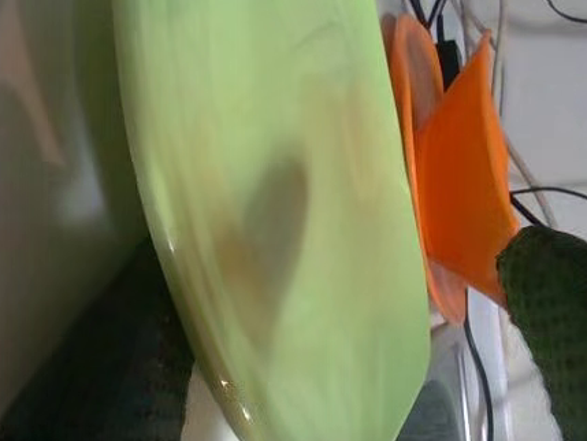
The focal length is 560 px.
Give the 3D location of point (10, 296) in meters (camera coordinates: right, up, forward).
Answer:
(-0.036, -0.010, 0.072)

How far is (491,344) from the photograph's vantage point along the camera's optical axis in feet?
1.849

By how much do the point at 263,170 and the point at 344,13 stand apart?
128mm

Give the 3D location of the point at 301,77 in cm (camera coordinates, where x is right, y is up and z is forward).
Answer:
(0.3, 4.4, 17.1)

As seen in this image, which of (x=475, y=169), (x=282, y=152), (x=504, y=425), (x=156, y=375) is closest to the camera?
(x=156, y=375)

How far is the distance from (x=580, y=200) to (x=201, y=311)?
560mm

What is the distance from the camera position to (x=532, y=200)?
53.5 centimetres

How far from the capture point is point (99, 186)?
0.271ft

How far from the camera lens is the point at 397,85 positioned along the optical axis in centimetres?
33.0

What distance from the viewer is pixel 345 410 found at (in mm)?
156

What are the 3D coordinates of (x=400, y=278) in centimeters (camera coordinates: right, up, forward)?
(4.9, -2.7, 25.4)

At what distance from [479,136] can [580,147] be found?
309 millimetres

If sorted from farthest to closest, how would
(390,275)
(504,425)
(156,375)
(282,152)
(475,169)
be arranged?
(504,425) → (475,169) → (390,275) → (282,152) → (156,375)

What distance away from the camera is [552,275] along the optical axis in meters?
0.084

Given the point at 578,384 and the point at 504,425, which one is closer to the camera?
the point at 578,384

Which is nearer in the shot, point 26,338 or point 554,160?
point 26,338

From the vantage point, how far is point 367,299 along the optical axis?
206mm

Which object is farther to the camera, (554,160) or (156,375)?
(554,160)

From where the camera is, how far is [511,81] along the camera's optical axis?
583 millimetres

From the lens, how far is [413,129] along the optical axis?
1.128 feet

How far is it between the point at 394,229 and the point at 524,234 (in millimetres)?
164

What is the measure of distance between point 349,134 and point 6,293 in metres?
0.167

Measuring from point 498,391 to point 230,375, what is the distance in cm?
55.1
